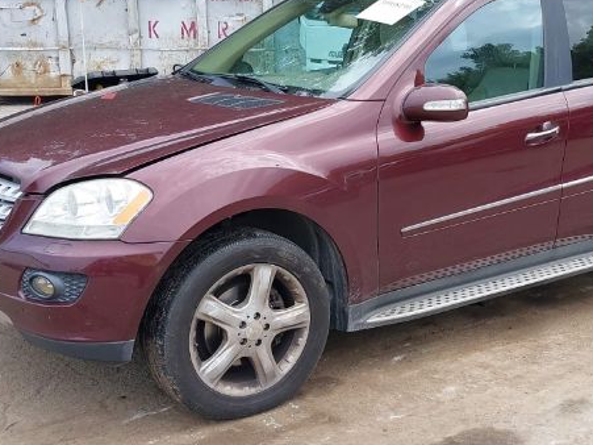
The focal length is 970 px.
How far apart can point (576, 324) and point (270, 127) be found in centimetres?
216

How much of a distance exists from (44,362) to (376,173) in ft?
6.04

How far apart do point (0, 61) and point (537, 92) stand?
10.5m

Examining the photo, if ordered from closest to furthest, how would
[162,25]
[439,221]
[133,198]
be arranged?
[133,198]
[439,221]
[162,25]

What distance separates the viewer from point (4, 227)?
12.5ft

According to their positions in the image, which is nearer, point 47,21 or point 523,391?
point 523,391

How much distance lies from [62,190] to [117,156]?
24 centimetres

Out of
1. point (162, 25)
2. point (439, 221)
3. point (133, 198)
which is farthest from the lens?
point (162, 25)

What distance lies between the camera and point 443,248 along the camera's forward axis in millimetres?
4426

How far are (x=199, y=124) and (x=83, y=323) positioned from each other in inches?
37.0

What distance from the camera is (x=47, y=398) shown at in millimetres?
4307

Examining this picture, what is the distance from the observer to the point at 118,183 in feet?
12.1

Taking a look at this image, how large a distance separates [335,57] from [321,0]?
71 cm

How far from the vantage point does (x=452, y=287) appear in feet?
14.8

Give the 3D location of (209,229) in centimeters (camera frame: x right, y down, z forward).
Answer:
(-34, 3, 387)

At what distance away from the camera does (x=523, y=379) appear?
439cm

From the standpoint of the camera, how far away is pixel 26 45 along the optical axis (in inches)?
538

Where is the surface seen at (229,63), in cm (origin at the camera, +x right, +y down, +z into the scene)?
(-35, -82, 507)

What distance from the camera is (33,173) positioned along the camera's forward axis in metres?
3.79

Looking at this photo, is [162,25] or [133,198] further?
[162,25]

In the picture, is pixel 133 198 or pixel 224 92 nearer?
pixel 133 198

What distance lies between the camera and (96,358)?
3.74m

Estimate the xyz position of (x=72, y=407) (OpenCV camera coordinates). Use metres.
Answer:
(-0.95, 0.79, 4.22)
